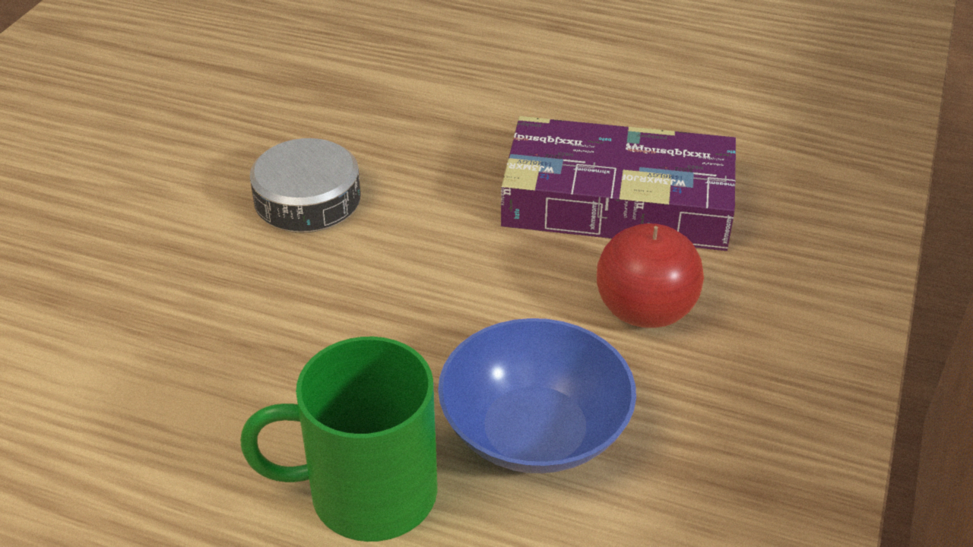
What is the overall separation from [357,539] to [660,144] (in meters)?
0.412

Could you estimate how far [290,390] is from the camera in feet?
2.667

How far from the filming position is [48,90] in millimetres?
1080

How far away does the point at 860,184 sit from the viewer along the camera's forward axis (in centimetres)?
98.4

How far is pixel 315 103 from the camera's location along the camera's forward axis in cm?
106.7

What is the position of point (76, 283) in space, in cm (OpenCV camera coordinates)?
(-30.5, 0.8, 89.1)

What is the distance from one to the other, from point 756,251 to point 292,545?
422 mm

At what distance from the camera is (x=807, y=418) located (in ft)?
2.615

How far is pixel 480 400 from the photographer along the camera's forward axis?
0.795 meters

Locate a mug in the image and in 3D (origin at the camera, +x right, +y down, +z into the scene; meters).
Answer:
(360, 467), at (-0.071, 0.109, 0.675)

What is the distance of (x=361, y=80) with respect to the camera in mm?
1095

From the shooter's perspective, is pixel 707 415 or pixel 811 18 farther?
pixel 811 18

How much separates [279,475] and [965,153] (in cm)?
165.9

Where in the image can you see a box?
(619, 181)

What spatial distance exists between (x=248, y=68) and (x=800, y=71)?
510mm

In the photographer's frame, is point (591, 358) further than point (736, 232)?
No

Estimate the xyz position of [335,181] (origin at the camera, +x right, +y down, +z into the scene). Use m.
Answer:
(-0.117, -0.071, 0.927)

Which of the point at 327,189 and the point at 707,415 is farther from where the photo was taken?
the point at 327,189

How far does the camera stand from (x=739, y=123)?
1.047m
